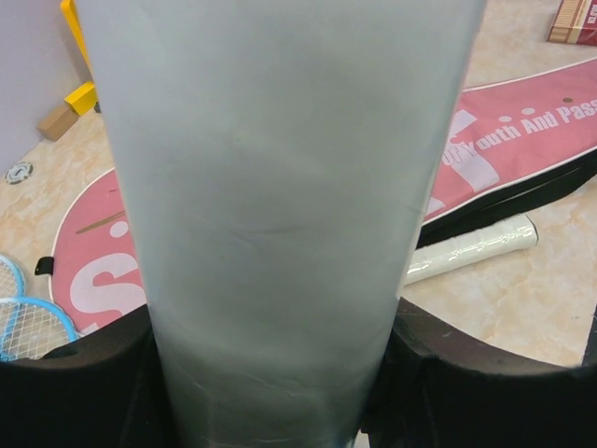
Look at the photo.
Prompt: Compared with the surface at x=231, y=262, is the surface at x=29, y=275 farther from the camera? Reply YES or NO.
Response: YES

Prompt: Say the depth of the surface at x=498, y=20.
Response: roughly 22 inches

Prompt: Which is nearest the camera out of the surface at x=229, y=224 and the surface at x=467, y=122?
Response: the surface at x=229, y=224

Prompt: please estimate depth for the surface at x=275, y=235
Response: roughly 3 inches

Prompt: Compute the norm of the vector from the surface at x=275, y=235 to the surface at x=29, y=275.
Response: roughly 19 inches

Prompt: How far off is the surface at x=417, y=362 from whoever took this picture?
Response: roughly 3 inches

